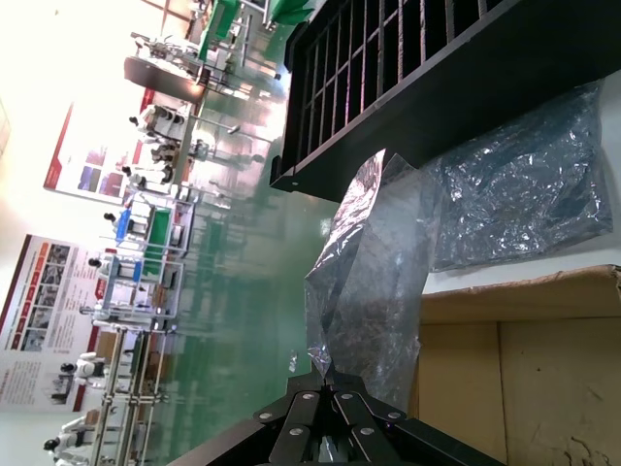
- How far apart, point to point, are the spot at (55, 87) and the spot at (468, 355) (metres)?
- 8.472m.
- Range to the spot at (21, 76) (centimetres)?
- 661.4cm.
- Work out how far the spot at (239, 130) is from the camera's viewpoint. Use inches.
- 210.4in.
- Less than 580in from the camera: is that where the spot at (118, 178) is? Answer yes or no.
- Yes.
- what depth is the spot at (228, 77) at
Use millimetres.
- 6710mm.
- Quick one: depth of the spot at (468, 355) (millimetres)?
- 439mm.
